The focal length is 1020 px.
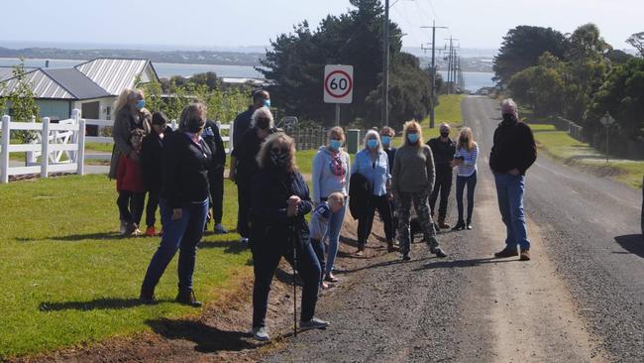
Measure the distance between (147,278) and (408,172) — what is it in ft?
18.4

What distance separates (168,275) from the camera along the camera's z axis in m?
11.4

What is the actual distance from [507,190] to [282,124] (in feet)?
111

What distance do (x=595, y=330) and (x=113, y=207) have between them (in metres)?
9.71

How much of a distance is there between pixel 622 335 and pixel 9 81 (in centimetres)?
3210

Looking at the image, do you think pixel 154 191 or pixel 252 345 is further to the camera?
pixel 154 191

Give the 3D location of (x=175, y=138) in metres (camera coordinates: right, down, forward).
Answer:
(-1.43, -0.42, 10.00)

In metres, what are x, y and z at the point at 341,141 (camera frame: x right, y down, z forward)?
(0.24, -0.49, 12.54)

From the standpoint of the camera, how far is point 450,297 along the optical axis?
452 inches

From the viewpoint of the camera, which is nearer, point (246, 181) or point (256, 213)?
point (256, 213)

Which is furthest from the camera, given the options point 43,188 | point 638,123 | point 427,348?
point 638,123

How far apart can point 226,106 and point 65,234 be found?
37.1m

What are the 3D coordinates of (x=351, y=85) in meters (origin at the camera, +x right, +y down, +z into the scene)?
(0.54, -1.76, 18.75)

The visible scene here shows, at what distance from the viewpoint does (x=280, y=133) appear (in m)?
9.87

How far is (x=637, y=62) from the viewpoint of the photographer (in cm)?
6550

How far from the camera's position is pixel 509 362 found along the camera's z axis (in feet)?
28.1

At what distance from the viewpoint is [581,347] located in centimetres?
905

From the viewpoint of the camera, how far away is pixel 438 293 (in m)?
11.7

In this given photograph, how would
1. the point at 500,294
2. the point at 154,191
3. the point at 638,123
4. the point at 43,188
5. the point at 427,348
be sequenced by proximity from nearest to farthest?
1. the point at 427,348
2. the point at 500,294
3. the point at 154,191
4. the point at 43,188
5. the point at 638,123

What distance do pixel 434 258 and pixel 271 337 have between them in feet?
17.7

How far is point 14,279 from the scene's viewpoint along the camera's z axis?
33.6ft

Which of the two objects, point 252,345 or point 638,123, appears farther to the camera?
point 638,123

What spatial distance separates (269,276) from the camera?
31.4 feet
